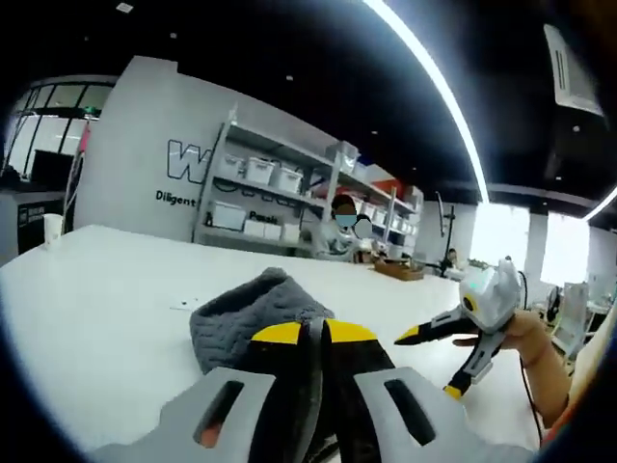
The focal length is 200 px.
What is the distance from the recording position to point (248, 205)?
8.783 ft

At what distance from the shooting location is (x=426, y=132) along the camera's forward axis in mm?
2724

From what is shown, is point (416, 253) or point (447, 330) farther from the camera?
point (416, 253)

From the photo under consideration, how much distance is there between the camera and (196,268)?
521mm

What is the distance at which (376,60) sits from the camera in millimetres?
1587

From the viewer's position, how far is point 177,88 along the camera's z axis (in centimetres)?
172.8

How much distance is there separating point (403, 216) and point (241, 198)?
4013 mm

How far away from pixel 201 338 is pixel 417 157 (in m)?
4.501

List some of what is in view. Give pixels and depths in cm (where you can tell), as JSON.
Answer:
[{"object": "grey towel", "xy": [253, 313]}, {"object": "grey wall", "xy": [145, 145]}, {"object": "person", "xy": [339, 231], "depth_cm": 166.2}]

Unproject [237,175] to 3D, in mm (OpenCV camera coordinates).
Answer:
(-832, -623, 2116)

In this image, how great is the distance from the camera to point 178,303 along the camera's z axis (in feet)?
0.992

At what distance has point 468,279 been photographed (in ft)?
0.640

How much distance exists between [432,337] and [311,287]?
0.443m

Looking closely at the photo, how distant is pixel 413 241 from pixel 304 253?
3.471 meters

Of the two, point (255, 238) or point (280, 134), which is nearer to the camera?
point (255, 238)

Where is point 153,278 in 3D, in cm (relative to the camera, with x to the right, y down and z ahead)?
(-36.4, 10.8, 35.7)

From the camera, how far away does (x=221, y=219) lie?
2.126m

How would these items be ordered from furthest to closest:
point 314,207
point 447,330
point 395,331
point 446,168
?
point 446,168, point 314,207, point 395,331, point 447,330
